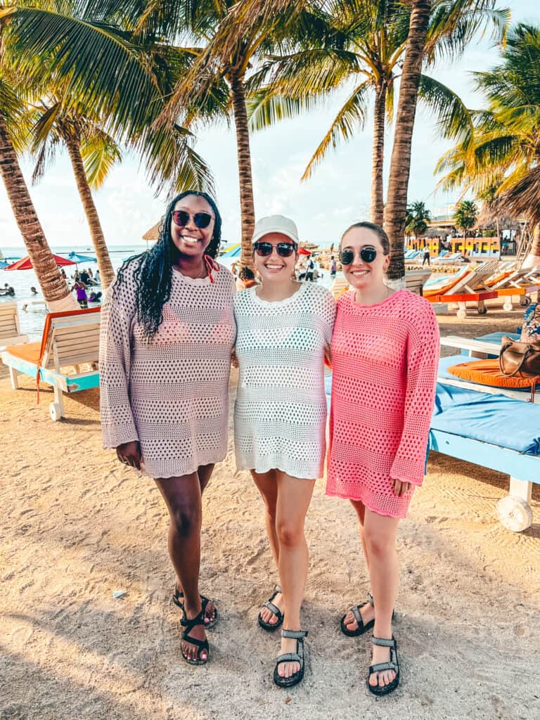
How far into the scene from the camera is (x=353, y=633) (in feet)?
8.34

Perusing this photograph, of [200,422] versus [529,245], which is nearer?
[200,422]

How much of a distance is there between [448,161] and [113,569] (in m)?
23.5

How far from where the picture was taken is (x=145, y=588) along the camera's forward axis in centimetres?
292

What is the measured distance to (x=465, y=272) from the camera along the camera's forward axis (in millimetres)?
13984

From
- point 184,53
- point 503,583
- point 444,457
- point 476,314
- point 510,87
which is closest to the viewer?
point 503,583

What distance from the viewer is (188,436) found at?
7.77ft

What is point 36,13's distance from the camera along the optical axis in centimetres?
698

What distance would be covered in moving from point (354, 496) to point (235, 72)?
9141 millimetres

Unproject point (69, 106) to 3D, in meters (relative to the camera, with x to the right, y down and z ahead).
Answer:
(-3.11, -3.92, 7.84)

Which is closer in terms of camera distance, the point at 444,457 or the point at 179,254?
the point at 179,254

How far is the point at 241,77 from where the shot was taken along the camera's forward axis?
31.0 ft

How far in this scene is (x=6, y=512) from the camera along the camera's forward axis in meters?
3.88

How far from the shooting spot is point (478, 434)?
143 inches

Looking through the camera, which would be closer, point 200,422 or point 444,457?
point 200,422

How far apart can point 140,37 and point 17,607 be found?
9318mm

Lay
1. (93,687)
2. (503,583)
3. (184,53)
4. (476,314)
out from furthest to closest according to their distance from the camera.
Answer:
(476,314) → (184,53) → (503,583) → (93,687)

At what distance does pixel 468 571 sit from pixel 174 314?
2.27m

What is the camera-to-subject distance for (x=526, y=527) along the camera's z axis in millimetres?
3334

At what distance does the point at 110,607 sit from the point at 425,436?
6.41 ft

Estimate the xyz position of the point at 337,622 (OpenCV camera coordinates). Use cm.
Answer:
(35, 137, 263)

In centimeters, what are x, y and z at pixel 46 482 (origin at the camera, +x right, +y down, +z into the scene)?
(-195, 107, 441)

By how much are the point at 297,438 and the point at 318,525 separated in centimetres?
158
